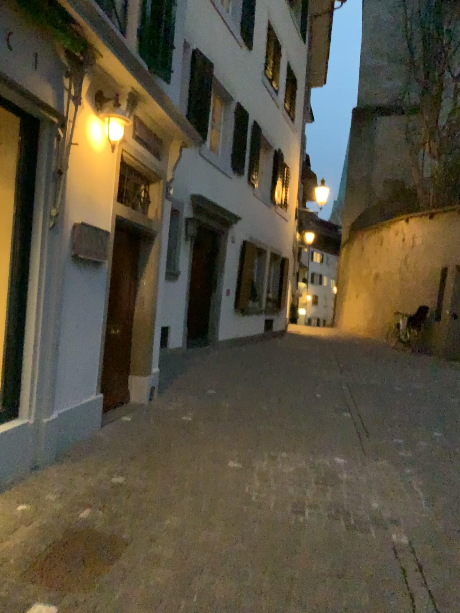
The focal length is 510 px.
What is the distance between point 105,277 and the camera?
174 inches

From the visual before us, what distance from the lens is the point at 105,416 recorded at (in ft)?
15.6

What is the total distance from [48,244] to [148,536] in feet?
6.58

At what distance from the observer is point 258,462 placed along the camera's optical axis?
4000mm

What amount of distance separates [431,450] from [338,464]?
1.07m

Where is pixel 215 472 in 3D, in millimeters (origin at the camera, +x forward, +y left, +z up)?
(3707, 97, -1245)

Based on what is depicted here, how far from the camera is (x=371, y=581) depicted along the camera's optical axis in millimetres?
2484

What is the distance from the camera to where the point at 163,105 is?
4793 millimetres

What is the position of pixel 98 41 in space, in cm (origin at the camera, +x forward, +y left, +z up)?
(348, 89, 176)

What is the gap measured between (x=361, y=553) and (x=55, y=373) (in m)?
2.34

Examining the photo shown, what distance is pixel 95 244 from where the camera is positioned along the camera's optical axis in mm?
4133

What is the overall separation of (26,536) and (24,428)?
944 millimetres

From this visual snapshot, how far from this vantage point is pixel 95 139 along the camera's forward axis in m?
3.98

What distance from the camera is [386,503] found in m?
3.46

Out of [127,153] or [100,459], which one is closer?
[100,459]

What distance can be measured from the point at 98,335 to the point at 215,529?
85.6 inches

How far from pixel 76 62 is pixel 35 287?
1564mm

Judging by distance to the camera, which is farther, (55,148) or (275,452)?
(275,452)

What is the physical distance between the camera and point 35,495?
9.98 feet

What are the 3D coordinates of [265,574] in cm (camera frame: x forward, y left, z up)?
(244, -18, -131)

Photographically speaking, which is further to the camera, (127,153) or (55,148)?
(127,153)
